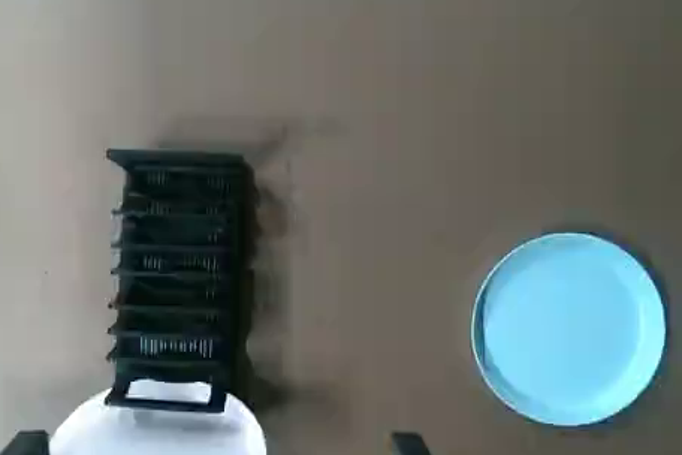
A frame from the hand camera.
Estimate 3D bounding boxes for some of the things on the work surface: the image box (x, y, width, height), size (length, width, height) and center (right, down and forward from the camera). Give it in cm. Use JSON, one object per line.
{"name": "black dish rack", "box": [106, 150, 150, 263], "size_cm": [23.6, 12.7, 5.4], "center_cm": [-15.0, 5.1, 53.4]}

